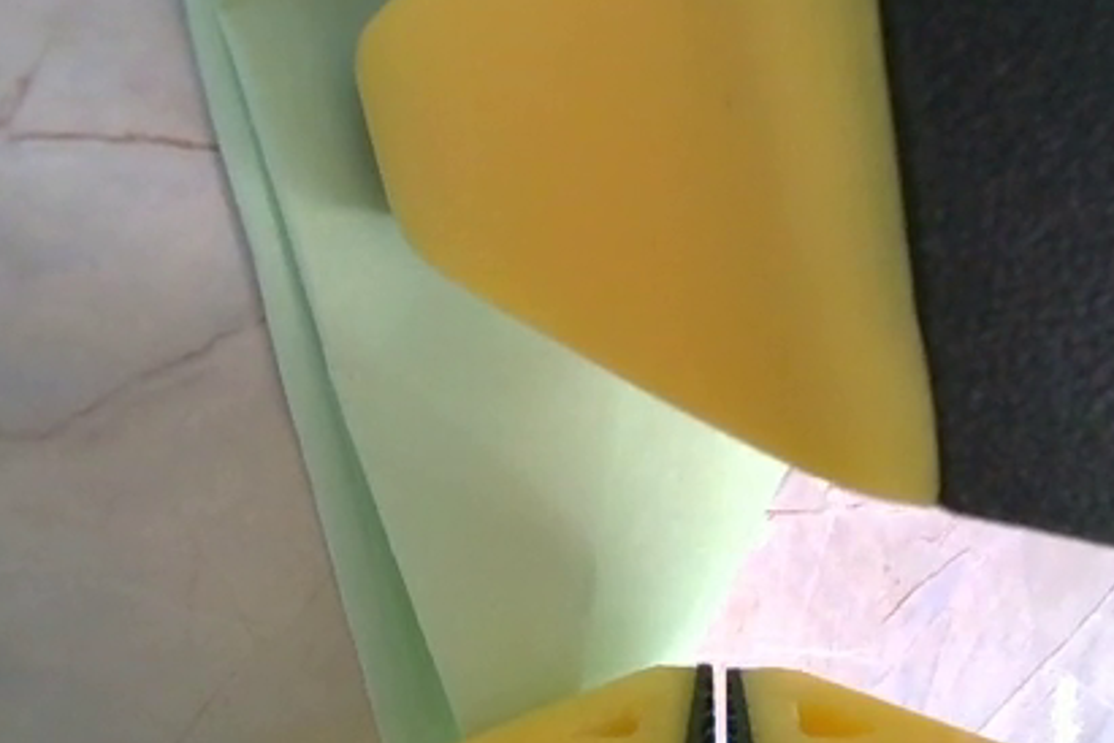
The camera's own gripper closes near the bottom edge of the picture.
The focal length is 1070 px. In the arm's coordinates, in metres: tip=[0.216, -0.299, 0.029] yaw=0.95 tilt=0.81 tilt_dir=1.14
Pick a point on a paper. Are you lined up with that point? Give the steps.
Paper: pixel (510, 478)
Spot straight below the gripper: (621, 657)
Error right in the image ≈ -0.011 m
Error up in the image ≈ 0.023 m
Image right, in the arm's axes = (cos(yaw), sin(yaw)) = (cos(0.95), sin(0.95)) = (0.582, 0.813)
Image up, in the arm's axes = (-sin(yaw), cos(yaw)) = (-0.813, 0.582)
Move = error right × image right + error up × image up = -0.011 × (0.582, 0.813) + 0.023 × (-0.813, 0.582) = (-0.025, 0.004) m
New position = tip + move = (0.216, -0.299) + (-0.025, 0.004) = (0.191, -0.295) m
Length of the move = √((-0.025)² + 0.004²) = 0.025 m
Lined up (within 0.02 m)? 0.025 ≥ 0.02, so no
